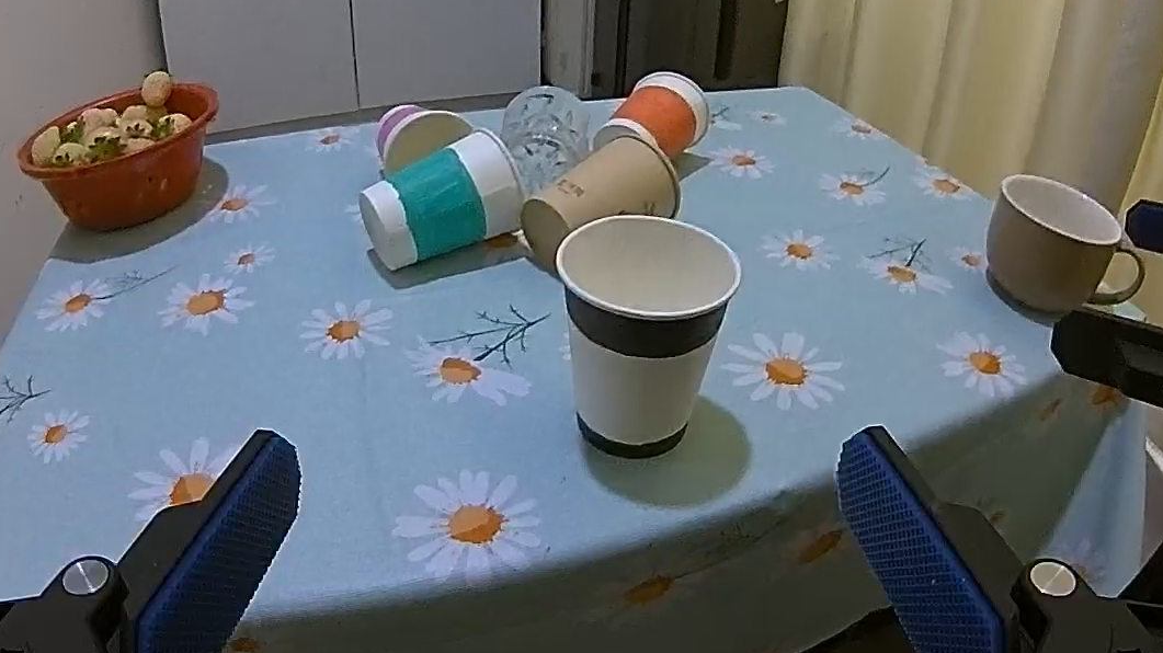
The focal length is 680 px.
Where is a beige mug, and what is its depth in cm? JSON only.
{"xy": [1053, 240], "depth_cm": 35.6}
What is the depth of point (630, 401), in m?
0.275
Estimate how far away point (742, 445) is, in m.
0.304
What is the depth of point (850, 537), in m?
0.328
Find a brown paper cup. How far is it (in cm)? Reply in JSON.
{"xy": [627, 175], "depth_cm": 42.2}
